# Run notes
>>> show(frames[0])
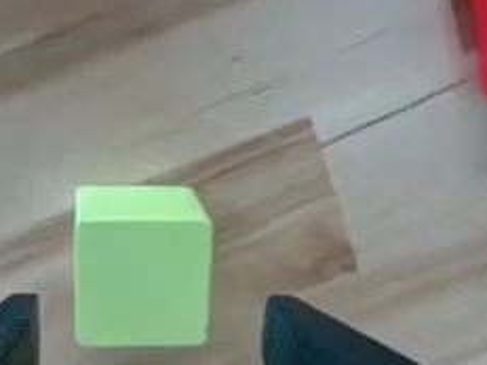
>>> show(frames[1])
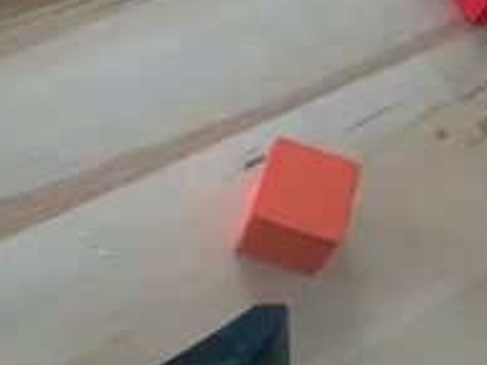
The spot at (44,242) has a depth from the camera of 27.2 cm.
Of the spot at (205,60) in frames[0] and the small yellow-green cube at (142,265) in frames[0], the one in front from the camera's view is the small yellow-green cube at (142,265) in frames[0].
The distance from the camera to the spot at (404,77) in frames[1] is 32.2 cm.
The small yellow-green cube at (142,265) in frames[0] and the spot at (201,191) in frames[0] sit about 4.8 cm from each other.
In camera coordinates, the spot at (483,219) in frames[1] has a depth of 29.9 cm.
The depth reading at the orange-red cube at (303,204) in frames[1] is 25.6 cm.
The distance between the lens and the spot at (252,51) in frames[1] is 31.5 cm.
